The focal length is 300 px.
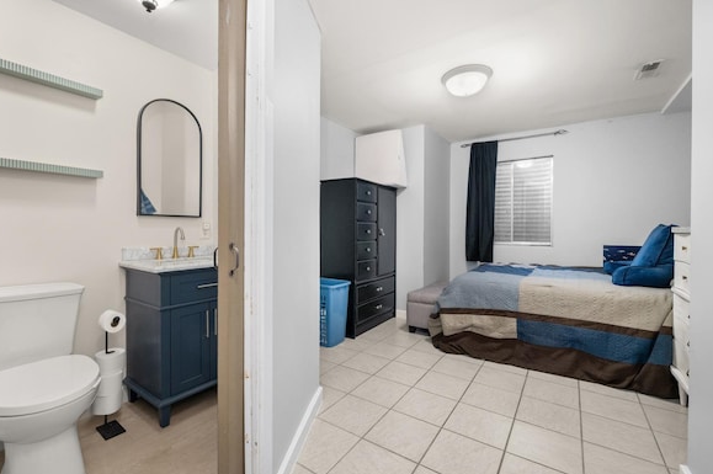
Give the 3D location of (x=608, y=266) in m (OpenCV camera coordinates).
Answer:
(2.76, 0.32, 3.23)

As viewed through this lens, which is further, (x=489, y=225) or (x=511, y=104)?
(x=489, y=225)

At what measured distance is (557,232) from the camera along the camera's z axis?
13.0 ft

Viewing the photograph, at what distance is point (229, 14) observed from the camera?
3.48 feet

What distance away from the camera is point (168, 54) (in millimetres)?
2213

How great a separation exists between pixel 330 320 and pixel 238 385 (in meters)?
1.79

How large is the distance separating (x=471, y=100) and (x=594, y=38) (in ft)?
3.76

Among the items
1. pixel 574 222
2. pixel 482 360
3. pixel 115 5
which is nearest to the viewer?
pixel 115 5

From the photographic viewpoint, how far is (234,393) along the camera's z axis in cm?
109

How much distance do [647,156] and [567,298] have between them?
8.32ft

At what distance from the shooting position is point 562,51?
7.30ft

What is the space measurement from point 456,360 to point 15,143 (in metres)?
3.30

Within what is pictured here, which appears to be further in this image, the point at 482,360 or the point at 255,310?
the point at 482,360

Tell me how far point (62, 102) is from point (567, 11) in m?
3.13

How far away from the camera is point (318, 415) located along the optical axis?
1.79 metres

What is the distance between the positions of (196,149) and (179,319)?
1.37m

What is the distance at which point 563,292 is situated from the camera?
93.8 inches

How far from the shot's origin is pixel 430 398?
1977mm

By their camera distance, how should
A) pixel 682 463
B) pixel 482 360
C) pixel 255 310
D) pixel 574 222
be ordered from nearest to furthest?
pixel 255 310 < pixel 682 463 < pixel 482 360 < pixel 574 222

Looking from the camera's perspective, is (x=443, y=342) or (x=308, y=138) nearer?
(x=308, y=138)

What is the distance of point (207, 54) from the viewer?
2247mm

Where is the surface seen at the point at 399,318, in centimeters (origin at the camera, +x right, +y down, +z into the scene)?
(56, 104, 384)

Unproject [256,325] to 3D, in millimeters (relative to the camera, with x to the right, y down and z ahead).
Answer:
(-370, 328, 1108)
